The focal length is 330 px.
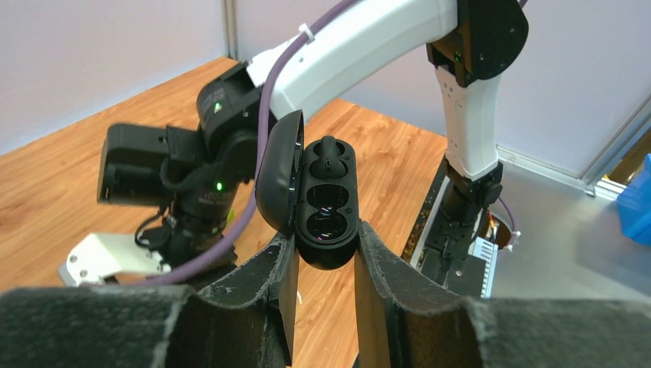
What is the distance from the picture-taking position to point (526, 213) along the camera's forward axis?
654 mm

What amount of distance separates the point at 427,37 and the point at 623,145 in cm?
65.3

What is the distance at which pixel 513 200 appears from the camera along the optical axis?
0.678 metres

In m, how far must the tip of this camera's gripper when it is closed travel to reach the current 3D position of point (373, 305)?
0.074

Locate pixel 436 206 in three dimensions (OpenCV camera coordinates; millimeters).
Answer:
(201, 37, 636)

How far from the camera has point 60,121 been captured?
0.663 meters

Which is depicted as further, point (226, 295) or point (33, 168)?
point (33, 168)

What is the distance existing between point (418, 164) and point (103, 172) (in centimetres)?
59.9

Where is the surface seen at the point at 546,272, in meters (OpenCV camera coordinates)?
(0.361, 0.144, 0.553)

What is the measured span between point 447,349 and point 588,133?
0.869 m

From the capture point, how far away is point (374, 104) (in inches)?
35.50

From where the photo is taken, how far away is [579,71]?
655 millimetres

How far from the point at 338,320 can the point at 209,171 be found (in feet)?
0.919

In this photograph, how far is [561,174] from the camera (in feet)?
2.504

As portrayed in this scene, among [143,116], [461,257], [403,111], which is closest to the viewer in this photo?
[461,257]

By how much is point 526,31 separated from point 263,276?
34.0 cm

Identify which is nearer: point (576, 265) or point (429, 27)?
point (429, 27)

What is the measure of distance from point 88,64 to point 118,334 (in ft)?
2.755

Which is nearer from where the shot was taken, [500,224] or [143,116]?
[500,224]

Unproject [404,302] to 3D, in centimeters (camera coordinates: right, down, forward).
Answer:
(1.4, 2.3, 6.6)

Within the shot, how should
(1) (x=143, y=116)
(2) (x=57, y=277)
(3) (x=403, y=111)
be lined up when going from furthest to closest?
(3) (x=403, y=111)
(1) (x=143, y=116)
(2) (x=57, y=277)

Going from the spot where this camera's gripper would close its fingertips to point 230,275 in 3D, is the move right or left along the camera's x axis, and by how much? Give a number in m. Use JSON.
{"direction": "left", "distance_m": 0.024}

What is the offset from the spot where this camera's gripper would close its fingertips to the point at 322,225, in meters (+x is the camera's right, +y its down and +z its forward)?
(-0.002, -0.003, -0.027)

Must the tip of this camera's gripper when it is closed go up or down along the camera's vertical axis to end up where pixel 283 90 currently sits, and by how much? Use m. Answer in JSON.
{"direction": "up", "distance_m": 0.095}

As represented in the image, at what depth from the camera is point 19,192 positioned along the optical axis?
535 mm

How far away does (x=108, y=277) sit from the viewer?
280mm

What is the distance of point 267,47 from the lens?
3.166ft
